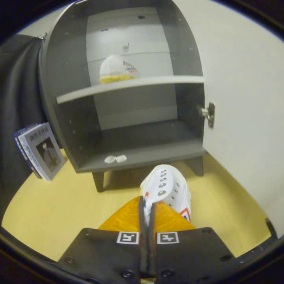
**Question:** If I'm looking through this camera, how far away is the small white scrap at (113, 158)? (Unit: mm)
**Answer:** ~304 millimeters

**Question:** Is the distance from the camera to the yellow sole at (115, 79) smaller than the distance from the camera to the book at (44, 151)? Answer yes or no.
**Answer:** yes

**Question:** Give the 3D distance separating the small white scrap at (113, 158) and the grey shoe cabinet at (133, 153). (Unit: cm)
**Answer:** ~5.0 centimeters

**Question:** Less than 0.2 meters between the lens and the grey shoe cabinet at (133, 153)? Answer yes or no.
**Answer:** no

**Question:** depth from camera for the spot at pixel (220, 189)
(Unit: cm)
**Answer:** ~29.0 centimeters

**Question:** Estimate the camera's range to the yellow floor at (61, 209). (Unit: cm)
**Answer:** ~28.3 centimeters

